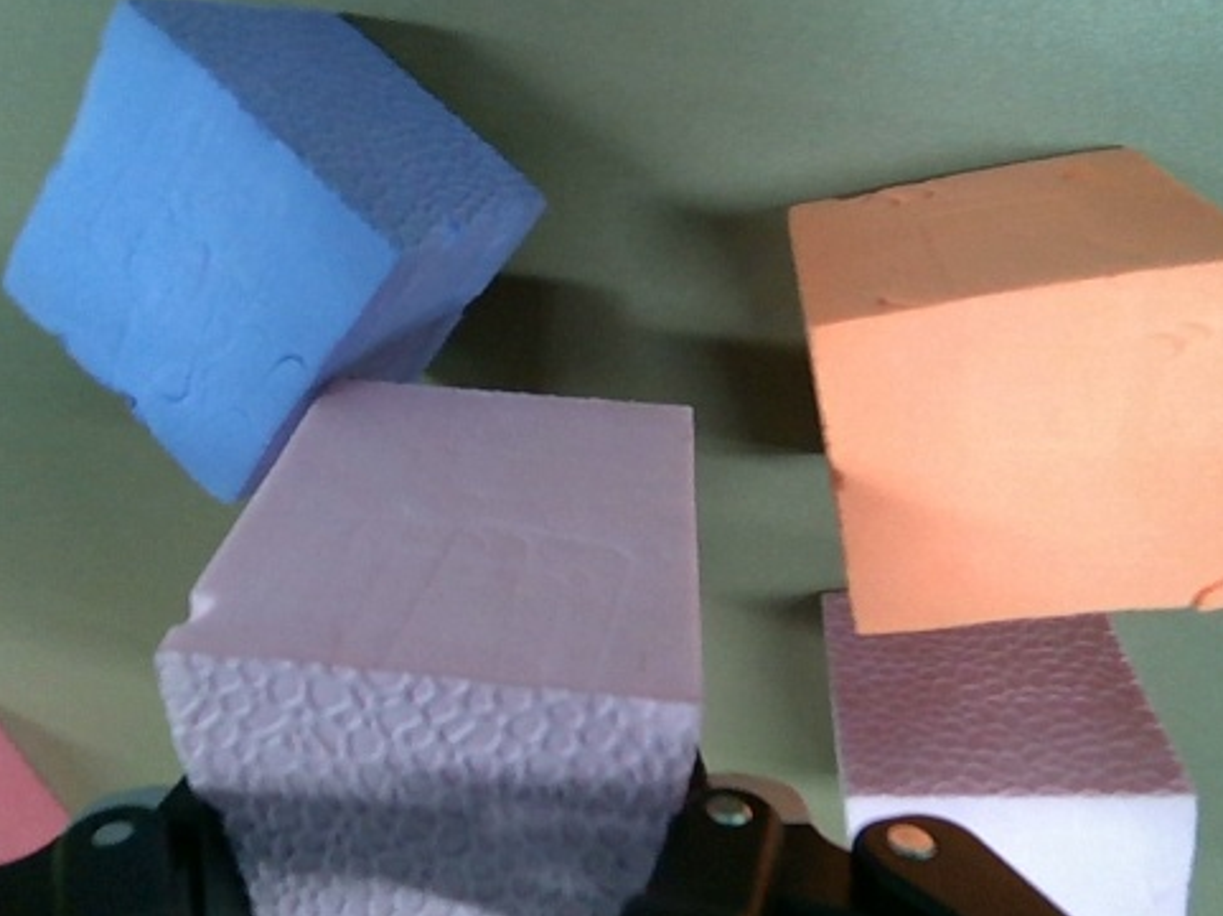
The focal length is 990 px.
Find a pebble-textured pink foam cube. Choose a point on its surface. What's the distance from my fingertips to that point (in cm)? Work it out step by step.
Where the fingertips would meet: pixel (465, 718), depth ≈ 16.4 cm
Pebble-textured pink foam cube: pixel (430, 673), depth ≈ 10.8 cm
Forward = object depth - fingertip depth = 10.8 - 16.4 = -5.6 cm
Right of the fingertips ≈ 0.0 cm
Down from the fingertips ≈ -2.5 cm
Distance = √(forward² + right² + down²) = √((-5.6)² + 0.0² + (-2.5)²) = 6.1 cm
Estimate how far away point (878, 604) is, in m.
0.161
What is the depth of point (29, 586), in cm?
28.6
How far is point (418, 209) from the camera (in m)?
0.158
